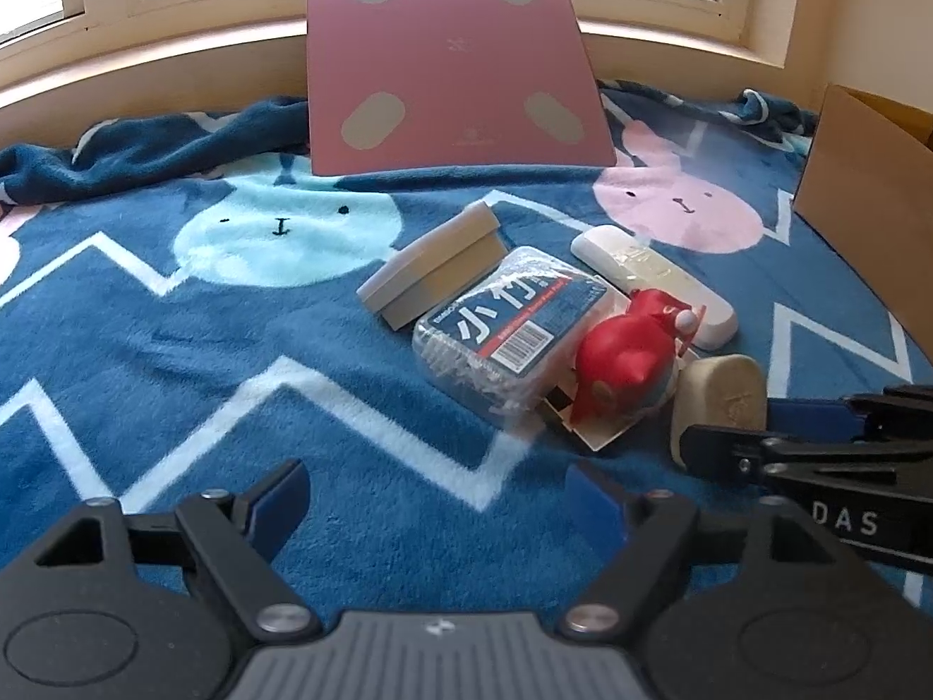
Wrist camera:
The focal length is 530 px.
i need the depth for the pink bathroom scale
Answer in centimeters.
40.9 cm

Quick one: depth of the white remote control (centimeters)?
29.2 cm

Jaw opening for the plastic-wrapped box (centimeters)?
5.6 cm

